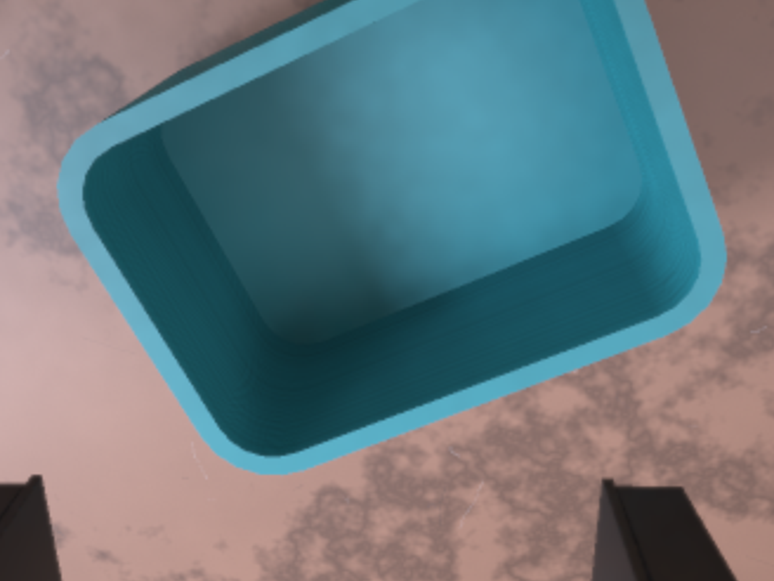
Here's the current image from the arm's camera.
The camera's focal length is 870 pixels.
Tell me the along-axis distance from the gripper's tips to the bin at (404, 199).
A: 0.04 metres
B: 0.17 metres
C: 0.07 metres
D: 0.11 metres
B

